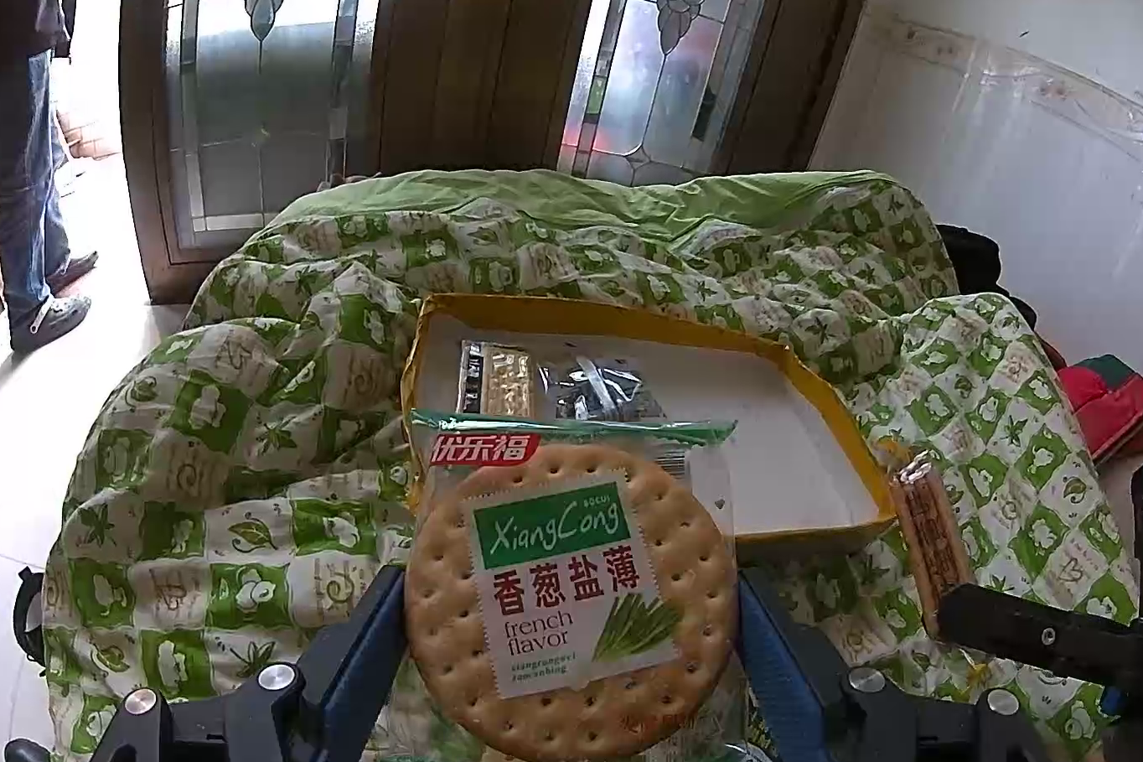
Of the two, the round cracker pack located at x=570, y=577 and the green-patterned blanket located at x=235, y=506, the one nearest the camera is the round cracker pack.
